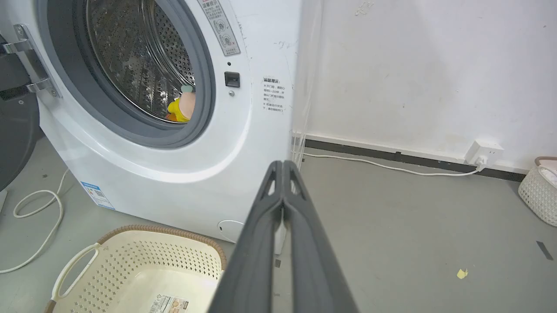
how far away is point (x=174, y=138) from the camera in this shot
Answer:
41.9 centimetres
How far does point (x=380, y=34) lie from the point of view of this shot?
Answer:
66.6 centimetres
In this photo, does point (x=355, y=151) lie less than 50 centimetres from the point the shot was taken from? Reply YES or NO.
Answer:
NO
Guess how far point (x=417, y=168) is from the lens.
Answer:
86.9 centimetres
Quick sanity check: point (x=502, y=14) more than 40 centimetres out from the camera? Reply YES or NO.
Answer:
YES
